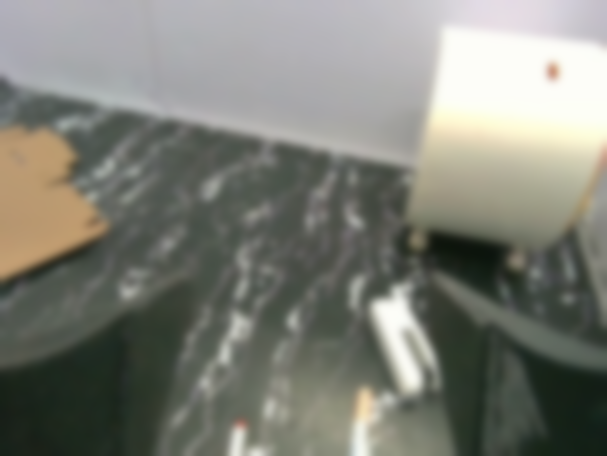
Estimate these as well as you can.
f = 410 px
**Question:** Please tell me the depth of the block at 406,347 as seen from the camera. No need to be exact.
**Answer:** ~40 centimetres

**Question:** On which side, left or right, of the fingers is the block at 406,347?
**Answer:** right

